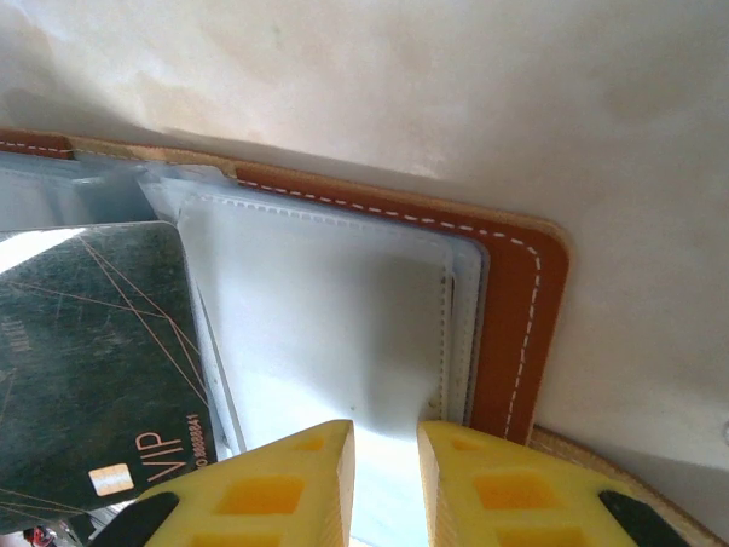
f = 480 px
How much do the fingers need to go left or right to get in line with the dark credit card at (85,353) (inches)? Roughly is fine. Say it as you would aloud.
Left three inches.

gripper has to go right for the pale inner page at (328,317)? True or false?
False.

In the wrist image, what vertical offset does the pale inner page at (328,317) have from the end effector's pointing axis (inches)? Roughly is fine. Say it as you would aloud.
Up one inch.

